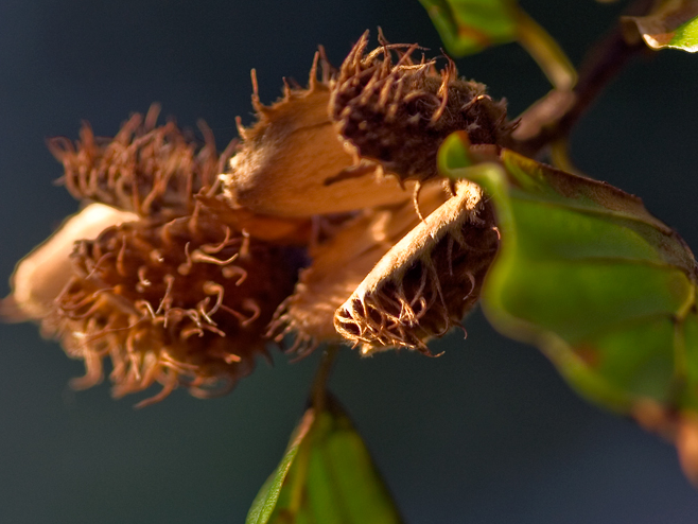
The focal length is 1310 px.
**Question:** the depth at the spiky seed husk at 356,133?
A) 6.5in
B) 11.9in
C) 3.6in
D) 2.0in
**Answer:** C) 3.6in

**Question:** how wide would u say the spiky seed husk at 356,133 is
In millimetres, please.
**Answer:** 12mm

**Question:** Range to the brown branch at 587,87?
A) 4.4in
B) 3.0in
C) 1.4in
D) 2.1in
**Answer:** A) 4.4in

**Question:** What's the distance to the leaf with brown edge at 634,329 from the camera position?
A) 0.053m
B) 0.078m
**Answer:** B) 0.078m

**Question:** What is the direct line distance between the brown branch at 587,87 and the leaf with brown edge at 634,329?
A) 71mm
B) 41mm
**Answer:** B) 41mm

